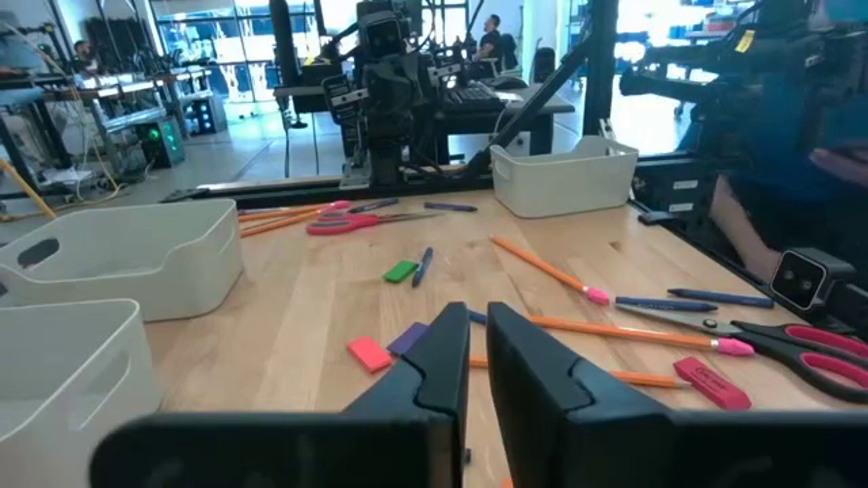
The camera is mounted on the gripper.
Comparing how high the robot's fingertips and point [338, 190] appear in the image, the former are lower.
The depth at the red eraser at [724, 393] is 30.3 centimetres.
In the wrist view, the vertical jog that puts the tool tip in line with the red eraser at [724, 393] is 14.4 centimetres down.
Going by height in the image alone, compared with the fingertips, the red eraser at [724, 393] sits lower.
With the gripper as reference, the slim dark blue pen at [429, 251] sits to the left.
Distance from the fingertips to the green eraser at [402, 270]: 39.1 centimetres.
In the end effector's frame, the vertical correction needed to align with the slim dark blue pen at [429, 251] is 13.4 centimetres down.
